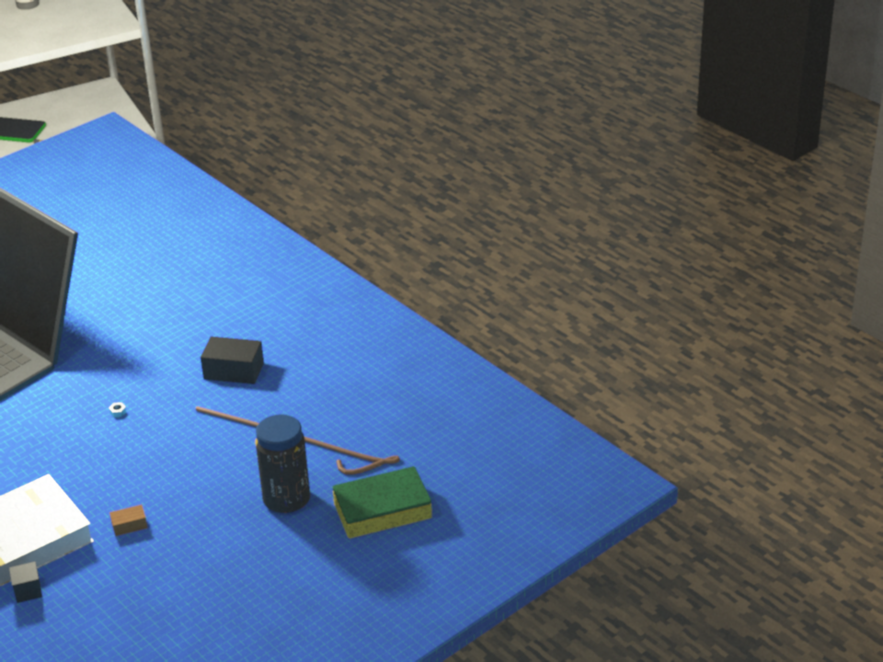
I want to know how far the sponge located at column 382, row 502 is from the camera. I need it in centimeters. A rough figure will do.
Around 218 centimetres.
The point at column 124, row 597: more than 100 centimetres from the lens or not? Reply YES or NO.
YES
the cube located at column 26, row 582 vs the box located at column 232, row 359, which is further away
The box, by depth.
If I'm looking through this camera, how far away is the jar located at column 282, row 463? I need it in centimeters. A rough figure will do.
Looks like 215 centimetres.
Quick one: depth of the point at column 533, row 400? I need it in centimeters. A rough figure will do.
It's 238 centimetres away.
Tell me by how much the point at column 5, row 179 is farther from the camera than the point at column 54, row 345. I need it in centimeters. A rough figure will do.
The point at column 5, row 179 is farther by 43 centimetres.
